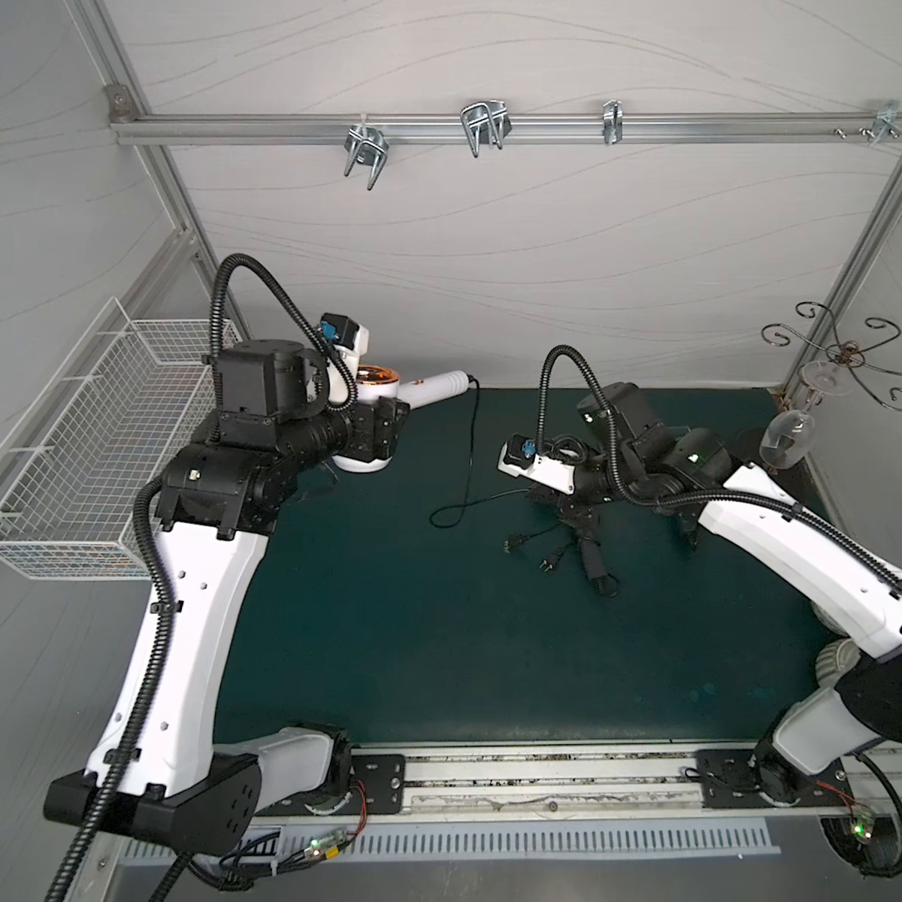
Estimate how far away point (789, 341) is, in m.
0.854
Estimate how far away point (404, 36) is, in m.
0.759
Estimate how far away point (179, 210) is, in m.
0.914
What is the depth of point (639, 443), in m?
0.557
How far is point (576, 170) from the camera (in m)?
0.900
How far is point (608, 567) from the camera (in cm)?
94.6
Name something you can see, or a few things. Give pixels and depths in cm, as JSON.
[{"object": "white dryer black cord", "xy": [431, 651], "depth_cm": 86.0}, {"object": "grey dryer black cord", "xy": [549, 566], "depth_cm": 95.5}, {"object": "black ornate jewelry stand", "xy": [841, 369], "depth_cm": 85.2}, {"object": "white slotted cable duct", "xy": [363, 841], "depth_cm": 71.0}]
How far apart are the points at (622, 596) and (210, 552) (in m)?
0.682
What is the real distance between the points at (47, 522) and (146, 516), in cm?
35.3
